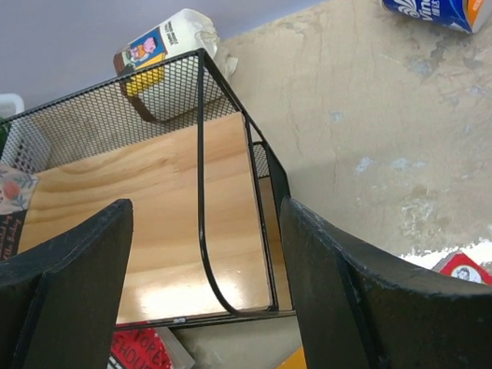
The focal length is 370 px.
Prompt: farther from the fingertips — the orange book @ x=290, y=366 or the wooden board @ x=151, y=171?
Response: orange book

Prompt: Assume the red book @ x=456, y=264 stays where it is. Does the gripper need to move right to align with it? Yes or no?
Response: yes

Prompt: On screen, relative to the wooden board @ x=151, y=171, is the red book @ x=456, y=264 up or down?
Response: down

